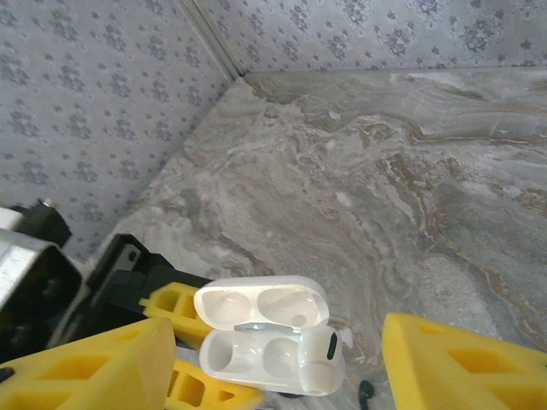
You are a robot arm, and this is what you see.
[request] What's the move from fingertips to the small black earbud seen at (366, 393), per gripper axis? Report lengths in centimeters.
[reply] Right 8.2 cm; down 20.8 cm; forward 12.8 cm.
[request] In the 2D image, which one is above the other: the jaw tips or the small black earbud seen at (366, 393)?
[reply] The jaw tips.
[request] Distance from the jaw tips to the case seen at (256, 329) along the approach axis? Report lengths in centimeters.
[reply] 3.4 cm.
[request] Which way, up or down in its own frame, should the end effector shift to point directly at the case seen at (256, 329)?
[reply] Down.
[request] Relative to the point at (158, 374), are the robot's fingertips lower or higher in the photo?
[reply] Higher.
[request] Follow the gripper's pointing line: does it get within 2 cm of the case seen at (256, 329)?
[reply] No.
